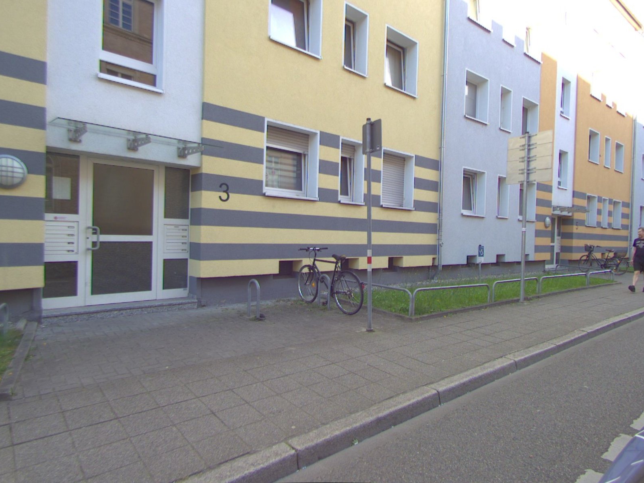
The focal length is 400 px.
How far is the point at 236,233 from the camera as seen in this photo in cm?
697

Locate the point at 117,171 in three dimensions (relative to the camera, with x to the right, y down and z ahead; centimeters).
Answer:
(-377, -125, 739)

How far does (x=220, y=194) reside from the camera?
6714 mm

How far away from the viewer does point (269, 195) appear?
7.38m

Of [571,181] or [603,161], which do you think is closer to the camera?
[571,181]

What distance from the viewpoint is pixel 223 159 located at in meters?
6.74

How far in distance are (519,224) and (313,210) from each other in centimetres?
876

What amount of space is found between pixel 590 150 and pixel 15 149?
19.7m

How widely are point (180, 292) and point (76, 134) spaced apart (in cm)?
279

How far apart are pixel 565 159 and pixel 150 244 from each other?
16314 millimetres

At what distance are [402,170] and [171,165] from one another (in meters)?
5.87

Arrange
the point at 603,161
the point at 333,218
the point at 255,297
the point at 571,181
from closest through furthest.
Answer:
the point at 255,297, the point at 333,218, the point at 571,181, the point at 603,161

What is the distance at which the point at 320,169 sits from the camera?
26.7 ft

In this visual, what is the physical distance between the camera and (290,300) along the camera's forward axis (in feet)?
24.5

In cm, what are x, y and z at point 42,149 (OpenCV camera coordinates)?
(-355, -112, 511)

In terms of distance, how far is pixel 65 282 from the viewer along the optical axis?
5689 millimetres

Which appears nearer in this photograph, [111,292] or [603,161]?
[111,292]

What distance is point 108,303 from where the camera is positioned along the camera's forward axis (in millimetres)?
6020

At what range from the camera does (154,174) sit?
255 inches

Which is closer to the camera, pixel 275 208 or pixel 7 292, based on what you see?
pixel 7 292

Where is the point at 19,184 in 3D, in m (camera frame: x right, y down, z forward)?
(-3.70, -0.67, 4.93)

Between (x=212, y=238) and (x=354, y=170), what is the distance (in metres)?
3.89

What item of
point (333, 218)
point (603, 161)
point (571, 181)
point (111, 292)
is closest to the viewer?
point (111, 292)
